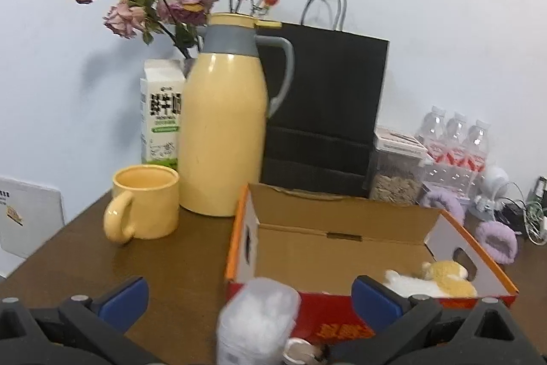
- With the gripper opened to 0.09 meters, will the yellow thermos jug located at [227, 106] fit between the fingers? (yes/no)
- No
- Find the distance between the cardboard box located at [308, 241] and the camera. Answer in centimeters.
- About 46.1 centimeters
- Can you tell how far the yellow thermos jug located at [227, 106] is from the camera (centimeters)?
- About 43.8 centimeters
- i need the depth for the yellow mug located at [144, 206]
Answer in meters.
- About 0.398 meters
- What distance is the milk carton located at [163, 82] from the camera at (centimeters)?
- About 52.2 centimeters
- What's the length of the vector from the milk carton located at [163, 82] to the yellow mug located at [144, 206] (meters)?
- About 0.248 meters
